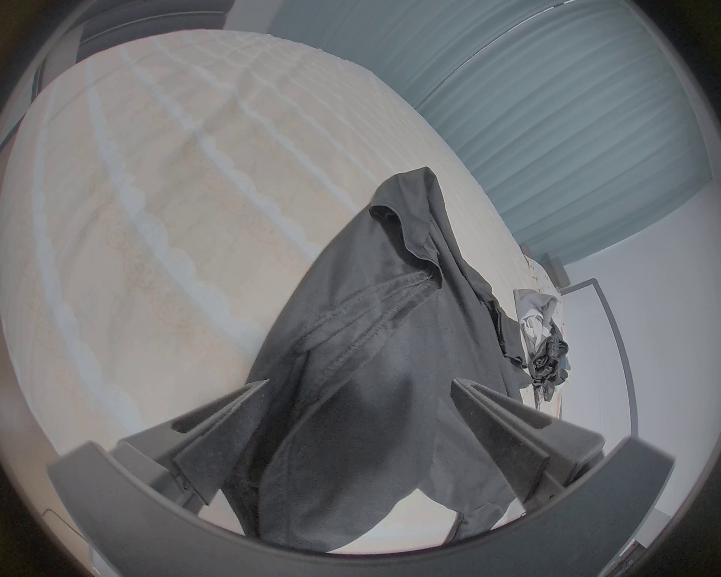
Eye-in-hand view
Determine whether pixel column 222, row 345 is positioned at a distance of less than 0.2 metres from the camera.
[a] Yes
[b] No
a
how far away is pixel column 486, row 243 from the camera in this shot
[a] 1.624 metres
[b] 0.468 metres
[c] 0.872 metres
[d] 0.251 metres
b
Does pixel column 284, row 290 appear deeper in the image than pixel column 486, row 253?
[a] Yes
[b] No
b
